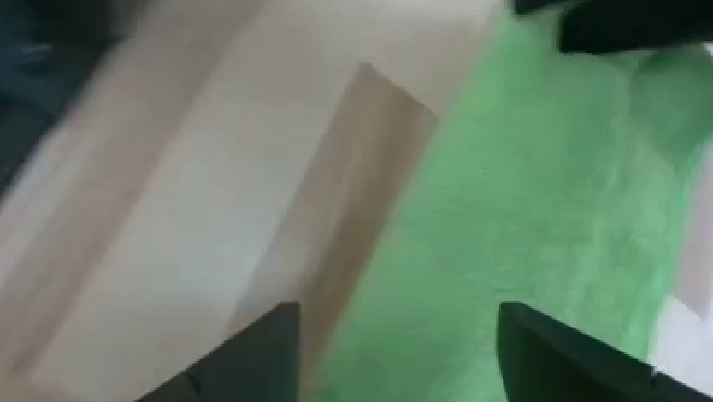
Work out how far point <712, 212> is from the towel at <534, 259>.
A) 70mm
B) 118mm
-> B
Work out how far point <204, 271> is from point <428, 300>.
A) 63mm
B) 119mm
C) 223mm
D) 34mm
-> A
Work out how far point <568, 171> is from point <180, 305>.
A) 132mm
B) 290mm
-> A
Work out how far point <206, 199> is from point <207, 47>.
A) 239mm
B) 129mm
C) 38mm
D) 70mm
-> C
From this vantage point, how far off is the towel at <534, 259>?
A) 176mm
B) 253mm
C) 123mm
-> A
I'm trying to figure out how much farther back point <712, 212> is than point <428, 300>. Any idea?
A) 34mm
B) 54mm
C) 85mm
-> C
